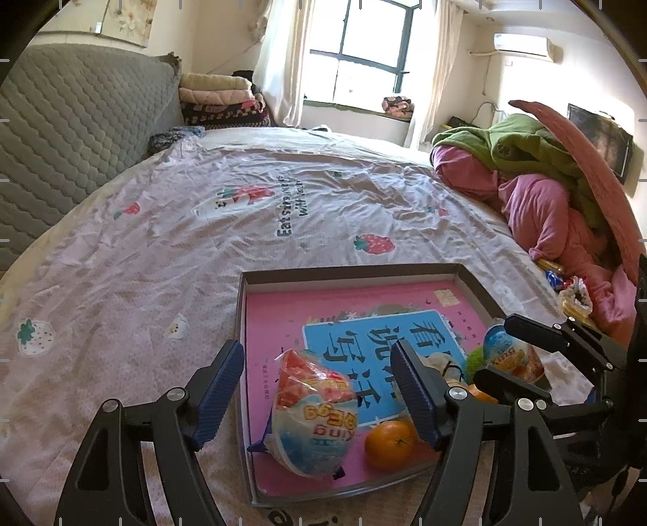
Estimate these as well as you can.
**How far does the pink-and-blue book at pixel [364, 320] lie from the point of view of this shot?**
about 26.5cm

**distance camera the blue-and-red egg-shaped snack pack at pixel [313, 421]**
about 11.1cm

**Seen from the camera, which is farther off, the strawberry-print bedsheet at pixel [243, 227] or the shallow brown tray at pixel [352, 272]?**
the strawberry-print bedsheet

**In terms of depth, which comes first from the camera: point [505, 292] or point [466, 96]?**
point [505, 292]

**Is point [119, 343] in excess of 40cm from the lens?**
no

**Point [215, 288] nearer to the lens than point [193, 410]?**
no

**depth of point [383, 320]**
about 26.6cm

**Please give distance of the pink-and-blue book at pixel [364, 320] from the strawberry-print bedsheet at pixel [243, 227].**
about 23.7cm

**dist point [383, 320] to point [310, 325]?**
about 8.0cm

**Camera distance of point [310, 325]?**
about 25.5cm

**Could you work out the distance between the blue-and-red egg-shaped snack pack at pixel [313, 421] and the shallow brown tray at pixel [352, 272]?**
about 20.4cm

